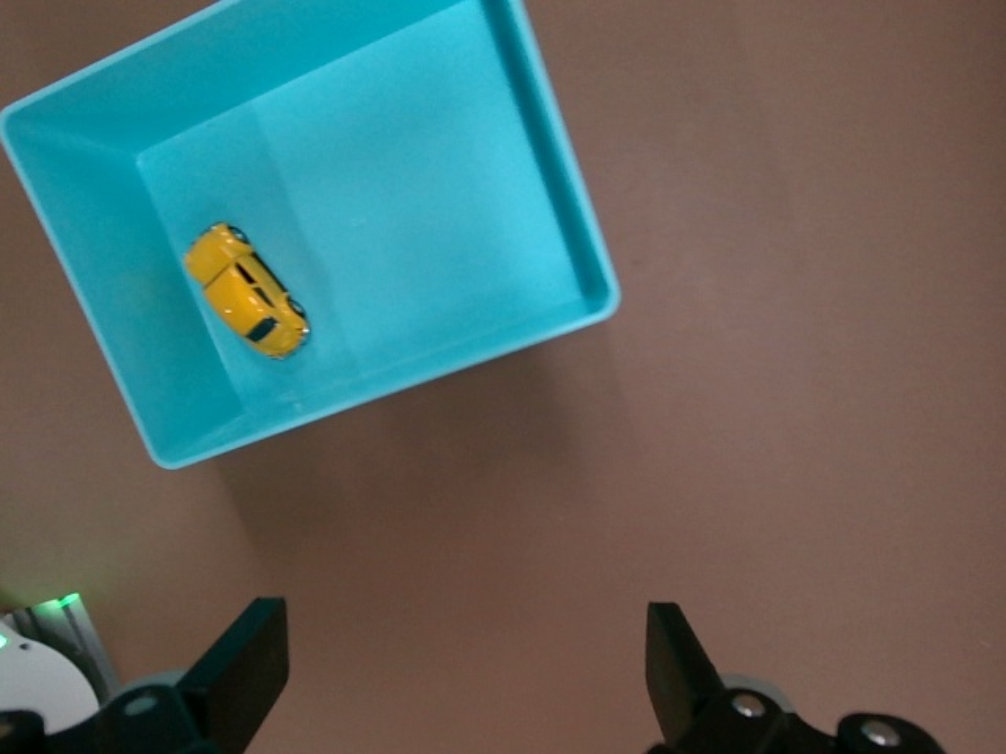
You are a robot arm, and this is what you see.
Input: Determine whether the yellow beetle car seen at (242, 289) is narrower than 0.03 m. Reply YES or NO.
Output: NO
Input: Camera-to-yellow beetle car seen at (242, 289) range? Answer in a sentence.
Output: Measured from the camera, the yellow beetle car seen at (242, 289) is 0.438 m away.
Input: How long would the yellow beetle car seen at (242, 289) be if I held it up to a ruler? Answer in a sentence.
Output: Taking its longest dimension, the yellow beetle car seen at (242, 289) measures about 0.107 m.
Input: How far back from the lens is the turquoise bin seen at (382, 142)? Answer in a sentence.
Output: From the lens, the turquoise bin seen at (382, 142) is about 0.441 m away.
